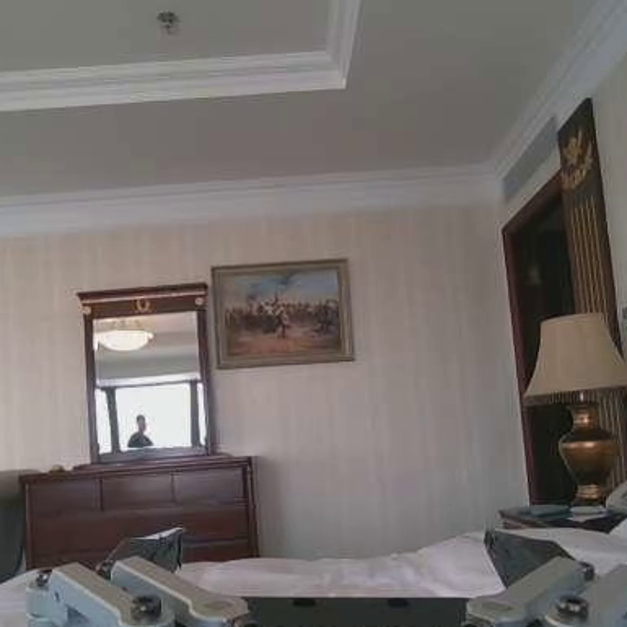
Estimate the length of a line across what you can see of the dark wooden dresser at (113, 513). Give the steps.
Actual span ~ 110.2 cm
Edge pixels: (27, 519), (254, 505)
Span in the image = sqrt((254 - 27)**2 + (519 - 505)**2) = 227 px
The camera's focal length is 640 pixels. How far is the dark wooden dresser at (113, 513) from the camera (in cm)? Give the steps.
Distance = focal length * actual span / span in the image = 640 * 110.2 / 227 = 310.7 cm
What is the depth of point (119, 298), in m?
3.557
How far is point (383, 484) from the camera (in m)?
3.595
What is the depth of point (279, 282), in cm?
367.6
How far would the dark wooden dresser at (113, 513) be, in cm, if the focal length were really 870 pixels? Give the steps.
Distance = focal length * actual span / span in the image = 870 * 110.2 / 227 = 422.4 cm
